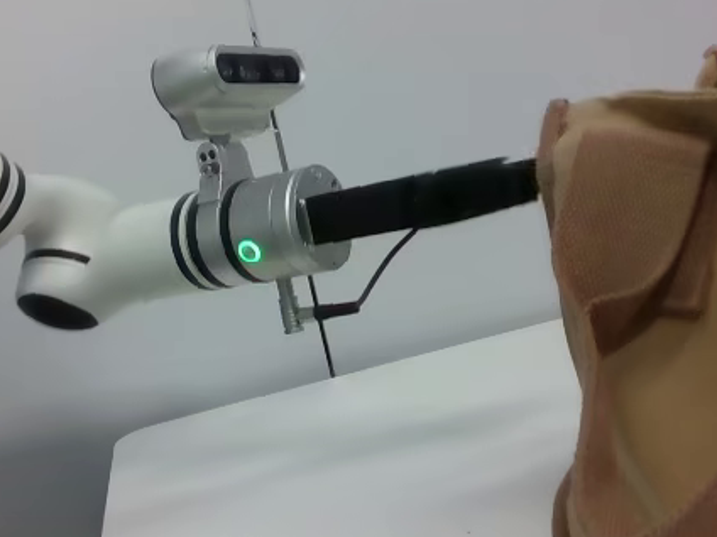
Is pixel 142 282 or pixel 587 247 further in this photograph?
pixel 142 282

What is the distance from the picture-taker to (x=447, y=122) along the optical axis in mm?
867

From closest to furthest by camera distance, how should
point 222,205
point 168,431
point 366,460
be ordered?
point 222,205 < point 366,460 < point 168,431

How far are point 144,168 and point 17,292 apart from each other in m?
0.25

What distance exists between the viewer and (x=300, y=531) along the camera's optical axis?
0.56m

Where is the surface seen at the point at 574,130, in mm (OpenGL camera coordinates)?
(86, 55, -412)

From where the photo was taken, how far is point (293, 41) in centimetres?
83.6

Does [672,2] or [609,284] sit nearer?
[609,284]

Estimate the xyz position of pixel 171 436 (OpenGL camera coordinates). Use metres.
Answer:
(-0.143, -0.129, -0.780)

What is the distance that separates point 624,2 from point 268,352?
1.377ft

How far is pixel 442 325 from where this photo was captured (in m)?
0.89

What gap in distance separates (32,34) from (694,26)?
0.55 meters

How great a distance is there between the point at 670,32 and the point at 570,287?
21.47 inches

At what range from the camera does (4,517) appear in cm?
82.0

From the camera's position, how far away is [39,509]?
2.706 ft

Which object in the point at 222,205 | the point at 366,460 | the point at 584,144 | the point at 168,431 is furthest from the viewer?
the point at 168,431

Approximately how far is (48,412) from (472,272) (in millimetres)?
373

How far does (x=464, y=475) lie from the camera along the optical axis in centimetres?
59.1

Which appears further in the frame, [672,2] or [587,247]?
[672,2]

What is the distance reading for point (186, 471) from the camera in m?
0.69

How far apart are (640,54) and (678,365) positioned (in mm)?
547

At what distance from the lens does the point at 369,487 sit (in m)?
0.60

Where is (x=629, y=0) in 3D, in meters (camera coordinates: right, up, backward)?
(0.228, 0.226, -0.876)
